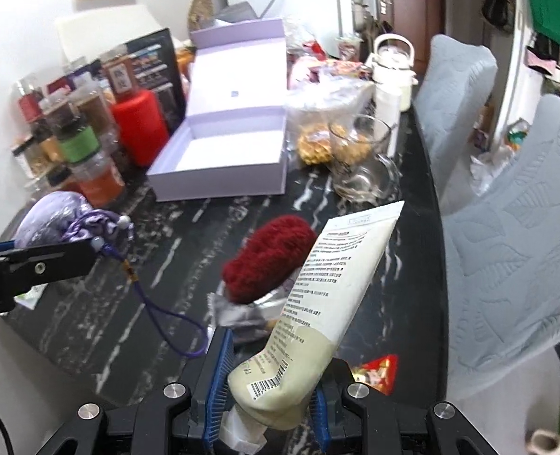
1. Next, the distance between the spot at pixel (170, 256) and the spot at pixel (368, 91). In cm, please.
approx. 46.2 centimetres
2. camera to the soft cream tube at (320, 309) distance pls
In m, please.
approx. 0.088 metres
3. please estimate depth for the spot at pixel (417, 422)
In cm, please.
approx. 6.2 centimetres
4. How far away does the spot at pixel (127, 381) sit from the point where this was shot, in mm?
approx. 261 millimetres
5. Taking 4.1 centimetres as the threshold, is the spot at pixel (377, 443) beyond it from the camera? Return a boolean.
true
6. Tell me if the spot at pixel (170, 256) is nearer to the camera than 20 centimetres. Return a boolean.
false
